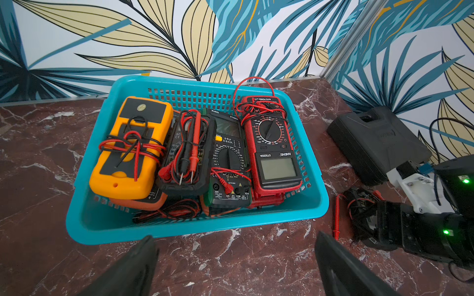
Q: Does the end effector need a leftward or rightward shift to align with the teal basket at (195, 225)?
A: left
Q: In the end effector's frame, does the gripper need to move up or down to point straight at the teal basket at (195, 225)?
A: down
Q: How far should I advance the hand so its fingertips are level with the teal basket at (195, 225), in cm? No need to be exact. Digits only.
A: 8
